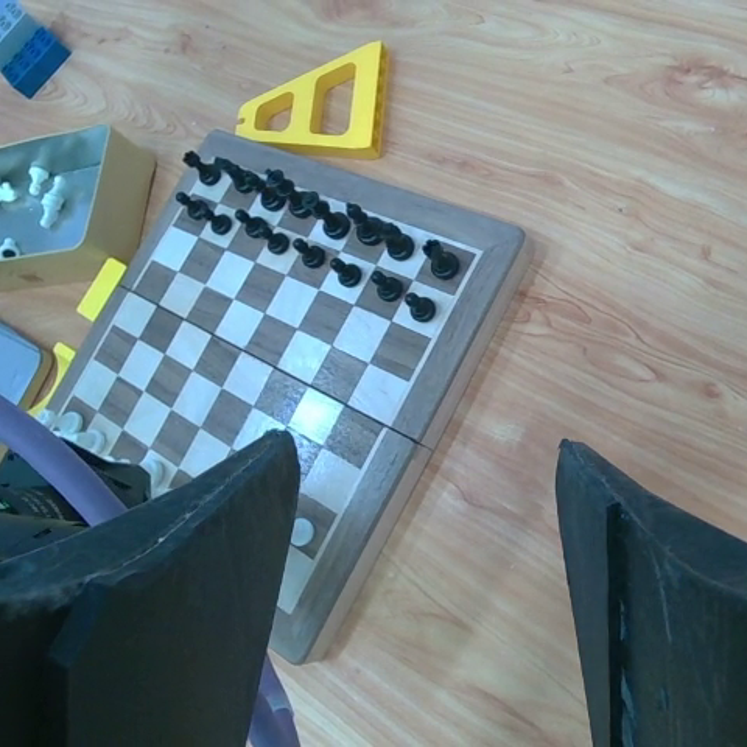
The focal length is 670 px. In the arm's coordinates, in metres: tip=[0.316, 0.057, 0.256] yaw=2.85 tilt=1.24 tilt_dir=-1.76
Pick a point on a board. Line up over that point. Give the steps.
Board: at (235, 349)
Spot straight below the gripper: (577, 543)
Gap right in the picture ≈ -0.218 m
Gap up in the picture ≈ 0.133 m
Picture right, in the arm's axes = (cos(yaw), sin(yaw)) = (cos(2.85), sin(2.85)) = (-0.958, 0.287)
Picture up, in the arm's axes = (-sin(yaw), cos(yaw)) = (-0.287, -0.958)
Move = gap right * picture right + gap up * picture up = -0.218 * (-0.958, 0.287) + 0.133 * (-0.287, -0.958) = (0.171, -0.190) m
Target = tip + move = (0.316, 0.057) + (0.171, -0.190) = (0.487, -0.133) m
Length of the move = sqrt(0.171^2 + (-0.190)^2) = 0.256 m
Lined up before the move (within 0.02 m)? 0.256 >= 0.02, so no
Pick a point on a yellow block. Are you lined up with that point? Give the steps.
Yellow block: at (299, 97)
Spot straight below the gripper: (577, 543)
Gap right in the picture ≈ -0.189 m
Gap up in the picture ≈ 0.341 m
Picture right, in the arm's axes = (cos(yaw), sin(yaw)) = (cos(2.85), sin(2.85)) = (-0.958, 0.287)
Picture up, in the arm's axes = (-sin(yaw), cos(yaw)) = (-0.287, -0.958)
Move = gap right * picture right + gap up * picture up = -0.189 * (-0.958, 0.287) + 0.341 * (-0.287, -0.958) = (0.083, -0.381) m
Target = tip + move = (0.316, 0.057) + (0.083, -0.381) = (0.399, -0.324) m
Length of the move = sqrt(0.083^2 + (-0.381)^2) = 0.390 m
Lined up (within 0.02 m)? 0.390 >= 0.02, so no
